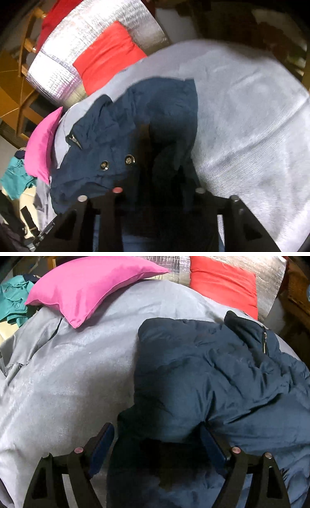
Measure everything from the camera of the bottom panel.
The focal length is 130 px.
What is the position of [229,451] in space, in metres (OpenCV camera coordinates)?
(0.048, 0.044, 0.063)

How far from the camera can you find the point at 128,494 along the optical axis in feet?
0.23

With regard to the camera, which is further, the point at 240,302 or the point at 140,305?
the point at 240,302

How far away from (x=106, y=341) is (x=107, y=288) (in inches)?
5.66

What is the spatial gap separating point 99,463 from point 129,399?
0.09m

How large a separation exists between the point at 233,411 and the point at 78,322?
28.4 cm

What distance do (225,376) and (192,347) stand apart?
0.04m

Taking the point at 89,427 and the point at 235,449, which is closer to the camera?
the point at 235,449

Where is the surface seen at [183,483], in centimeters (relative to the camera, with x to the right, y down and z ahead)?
(2.4, 8.3, 7.8)

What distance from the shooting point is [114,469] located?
84 mm

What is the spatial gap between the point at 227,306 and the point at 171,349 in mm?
522

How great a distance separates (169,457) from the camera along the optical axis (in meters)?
0.09

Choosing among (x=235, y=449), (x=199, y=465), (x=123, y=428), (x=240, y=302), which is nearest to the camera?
(x=235, y=449)

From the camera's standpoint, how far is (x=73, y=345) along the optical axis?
20.5 centimetres

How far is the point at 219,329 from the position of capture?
20.8 cm

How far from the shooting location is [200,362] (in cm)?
10.9

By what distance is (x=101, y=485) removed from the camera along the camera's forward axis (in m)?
0.09

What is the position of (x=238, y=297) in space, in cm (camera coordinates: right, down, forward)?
(40.7, -42.7, 41.3)

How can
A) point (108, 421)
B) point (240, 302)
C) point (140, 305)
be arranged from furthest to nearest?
point (240, 302)
point (140, 305)
point (108, 421)

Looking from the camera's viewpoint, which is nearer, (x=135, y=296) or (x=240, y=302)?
(x=135, y=296)

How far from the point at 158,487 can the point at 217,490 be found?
0.06 metres

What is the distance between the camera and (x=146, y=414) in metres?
0.10

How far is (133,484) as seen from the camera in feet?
0.25
